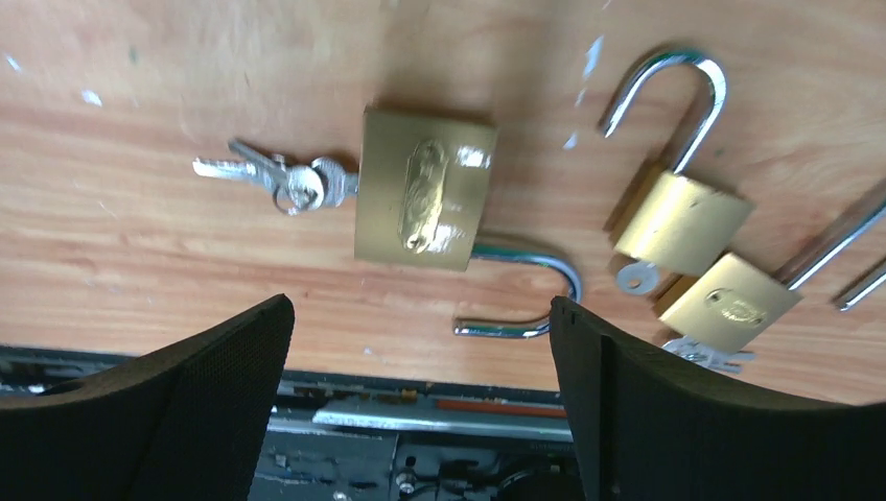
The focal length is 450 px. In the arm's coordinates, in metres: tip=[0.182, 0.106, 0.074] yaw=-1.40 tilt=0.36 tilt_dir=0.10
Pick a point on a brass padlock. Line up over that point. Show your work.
Brass padlock: pixel (681, 218)
Spot straight below the gripper: (422, 239)
Gap right in the picture ≈ 0.109 m
Gap up in the picture ≈ 0.009 m
Picture right, in the arm's axes = (cos(yaw), sin(yaw)) = (cos(-1.40), sin(-1.40)) = (0.170, -0.985)
Picture up, in the arm's axes = (-sin(yaw), cos(yaw)) = (0.985, 0.170)
Move = gap right × picture right + gap up × picture up = 0.109 × (0.170, -0.985) + 0.009 × (0.985, 0.170) = (0.027, -0.106) m
Goal = tip + move = (0.182, 0.106) + (0.027, -0.106) = (0.209, 0.000) m
Distance to move = √(0.027² + (-0.106)²) = 0.109 m
Lined up before the move (within 0.02 m)? 0.109 ≥ 0.02, so no
